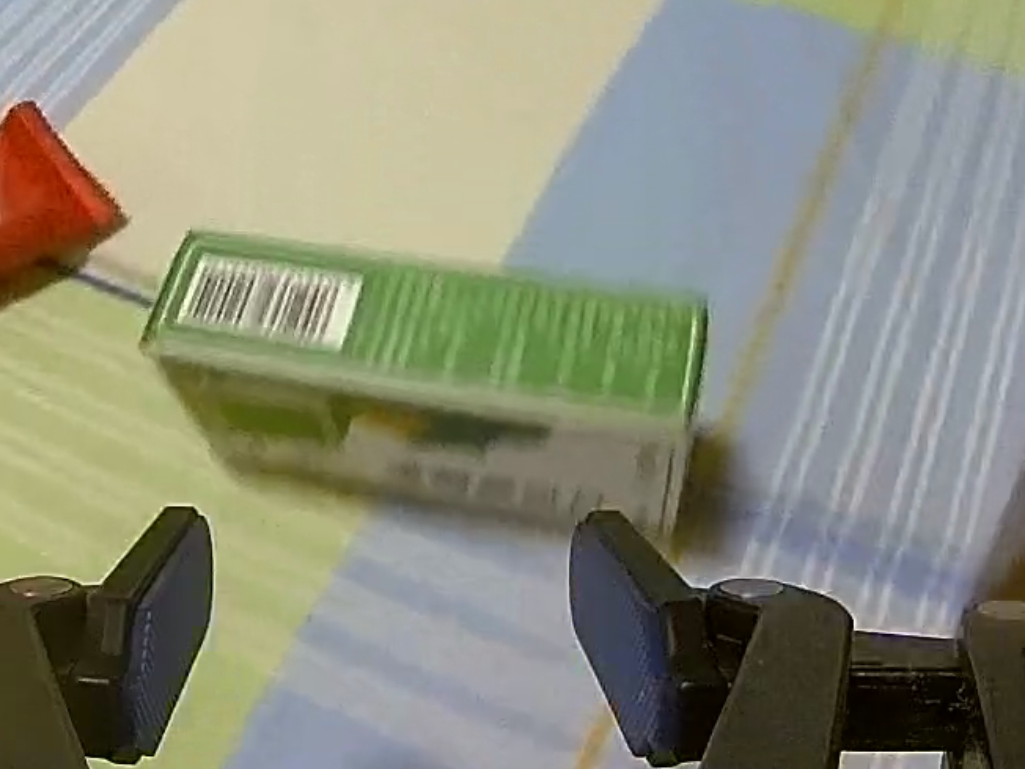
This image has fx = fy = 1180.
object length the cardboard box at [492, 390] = 11.5 centimetres.
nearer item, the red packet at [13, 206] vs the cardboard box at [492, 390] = The cardboard box.
